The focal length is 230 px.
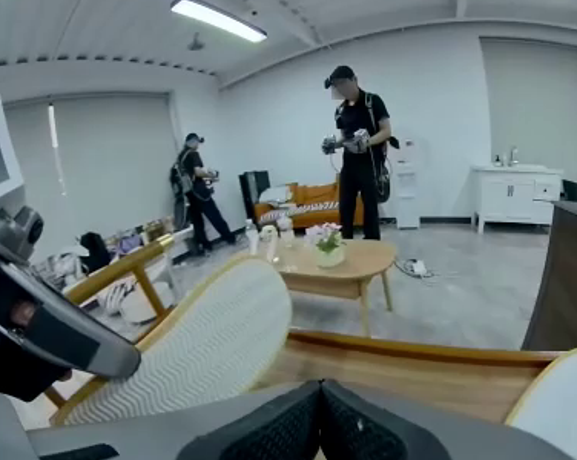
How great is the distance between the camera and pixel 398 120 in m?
2.754

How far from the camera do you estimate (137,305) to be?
1864 millimetres

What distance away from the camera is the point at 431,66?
7.706 feet

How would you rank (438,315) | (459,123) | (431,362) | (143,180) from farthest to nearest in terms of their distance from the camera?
1. (143,180)
2. (459,123)
3. (438,315)
4. (431,362)

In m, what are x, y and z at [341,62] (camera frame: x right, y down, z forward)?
(0.653, -2.349, 2.906)

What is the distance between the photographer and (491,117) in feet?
7.071

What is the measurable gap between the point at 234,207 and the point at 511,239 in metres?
4.173

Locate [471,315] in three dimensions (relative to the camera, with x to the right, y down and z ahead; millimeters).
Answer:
(1051, 460, 1030)

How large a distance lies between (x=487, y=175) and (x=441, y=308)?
185.2cm

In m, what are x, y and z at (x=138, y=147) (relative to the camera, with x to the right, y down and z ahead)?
(-2.168, -1.237, 3.157)

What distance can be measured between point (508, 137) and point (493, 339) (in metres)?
2.736

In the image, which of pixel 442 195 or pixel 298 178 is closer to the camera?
pixel 442 195

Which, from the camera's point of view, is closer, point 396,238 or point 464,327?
point 464,327

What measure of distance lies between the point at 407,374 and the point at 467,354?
6.4 cm

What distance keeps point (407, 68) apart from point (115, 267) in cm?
350.7

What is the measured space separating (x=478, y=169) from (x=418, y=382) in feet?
9.884

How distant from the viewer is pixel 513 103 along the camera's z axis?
196.7 centimetres

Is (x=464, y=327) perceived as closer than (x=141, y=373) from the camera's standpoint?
No

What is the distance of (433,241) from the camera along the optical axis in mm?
2210

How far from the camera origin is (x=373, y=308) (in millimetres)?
1331

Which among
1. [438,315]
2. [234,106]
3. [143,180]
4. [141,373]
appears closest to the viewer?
[141,373]

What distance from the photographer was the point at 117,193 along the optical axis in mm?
2935

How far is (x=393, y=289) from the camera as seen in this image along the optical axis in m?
1.508
